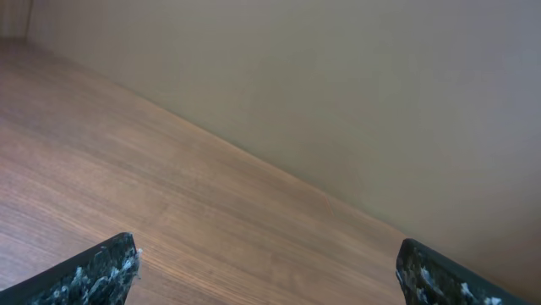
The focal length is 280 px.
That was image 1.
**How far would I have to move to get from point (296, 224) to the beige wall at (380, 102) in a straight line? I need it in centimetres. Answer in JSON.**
{"result_cm": 32.1}

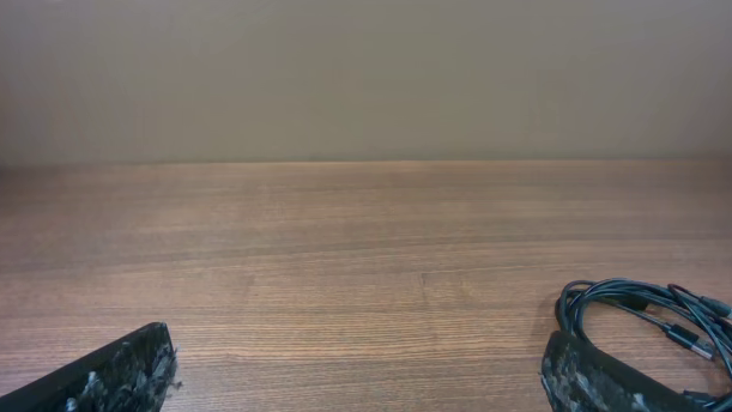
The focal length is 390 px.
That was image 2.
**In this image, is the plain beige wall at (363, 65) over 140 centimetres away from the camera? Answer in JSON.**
{"result": false}

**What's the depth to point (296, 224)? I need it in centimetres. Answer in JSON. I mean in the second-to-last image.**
{"result_cm": 48.2}

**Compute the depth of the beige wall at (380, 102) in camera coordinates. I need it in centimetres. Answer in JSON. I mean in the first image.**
{"result_cm": 58.7}

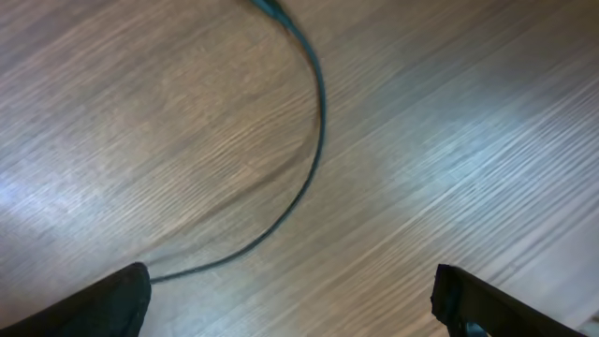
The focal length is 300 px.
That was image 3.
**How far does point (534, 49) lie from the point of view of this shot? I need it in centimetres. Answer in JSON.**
{"result_cm": 26.7}

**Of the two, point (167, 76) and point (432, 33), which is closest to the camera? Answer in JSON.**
{"result": "point (167, 76)"}

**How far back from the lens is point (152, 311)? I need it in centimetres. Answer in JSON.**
{"result_cm": 24.6}

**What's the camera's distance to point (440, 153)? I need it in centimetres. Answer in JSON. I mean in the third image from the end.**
{"result_cm": 61.8}

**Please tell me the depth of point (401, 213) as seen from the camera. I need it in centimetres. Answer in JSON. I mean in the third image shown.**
{"result_cm": 27.7}

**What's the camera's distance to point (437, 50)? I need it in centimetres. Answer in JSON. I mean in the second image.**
{"result_cm": 55.9}

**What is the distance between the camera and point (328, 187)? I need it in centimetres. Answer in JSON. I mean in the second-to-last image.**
{"result_cm": 54.2}

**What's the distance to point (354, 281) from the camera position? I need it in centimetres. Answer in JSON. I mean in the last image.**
{"result_cm": 28.2}

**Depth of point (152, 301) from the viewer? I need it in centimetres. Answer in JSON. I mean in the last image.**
{"result_cm": 24.4}

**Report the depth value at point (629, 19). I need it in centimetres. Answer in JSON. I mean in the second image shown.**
{"result_cm": 54.7}

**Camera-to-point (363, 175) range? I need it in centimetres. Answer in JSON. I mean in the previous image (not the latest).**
{"result_cm": 57.8}

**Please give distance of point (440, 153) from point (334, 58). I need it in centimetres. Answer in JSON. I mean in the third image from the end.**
{"result_cm": 32.7}

